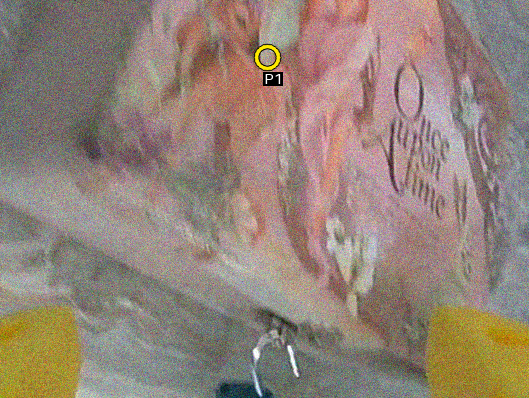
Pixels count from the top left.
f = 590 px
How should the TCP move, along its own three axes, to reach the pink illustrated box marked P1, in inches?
Right by 0.2 inches; up by 0.3 inches; forward by 4.4 inches
